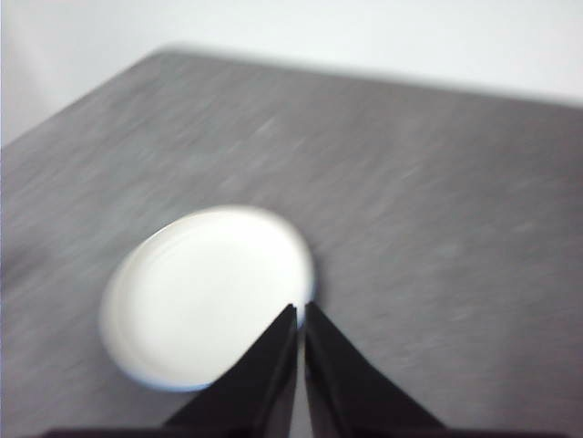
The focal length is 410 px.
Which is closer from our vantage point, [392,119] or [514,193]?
[514,193]

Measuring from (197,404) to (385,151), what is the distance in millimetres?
554

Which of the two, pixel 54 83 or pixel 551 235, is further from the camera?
pixel 54 83

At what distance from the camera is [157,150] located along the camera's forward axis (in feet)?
2.19

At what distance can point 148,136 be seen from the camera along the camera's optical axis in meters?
0.70

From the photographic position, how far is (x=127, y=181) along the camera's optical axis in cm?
61.7

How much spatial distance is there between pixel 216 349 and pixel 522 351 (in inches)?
10.98

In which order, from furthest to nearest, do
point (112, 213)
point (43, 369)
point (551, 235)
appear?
point (112, 213), point (551, 235), point (43, 369)

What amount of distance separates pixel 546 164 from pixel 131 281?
52.7 centimetres

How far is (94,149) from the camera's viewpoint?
2.264 ft

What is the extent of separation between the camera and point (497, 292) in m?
0.41

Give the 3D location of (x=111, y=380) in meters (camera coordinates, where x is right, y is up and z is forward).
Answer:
(-0.179, -0.155, 0.395)

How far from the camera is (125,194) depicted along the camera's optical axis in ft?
1.95

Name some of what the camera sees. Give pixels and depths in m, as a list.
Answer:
- white plate (206,297): 0.441 m

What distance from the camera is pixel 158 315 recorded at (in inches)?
17.03

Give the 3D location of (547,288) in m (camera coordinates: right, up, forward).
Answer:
(0.245, -0.070, 0.406)

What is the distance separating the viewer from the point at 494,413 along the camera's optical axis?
0.33 meters

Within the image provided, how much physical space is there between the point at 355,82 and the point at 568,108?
13.10 inches
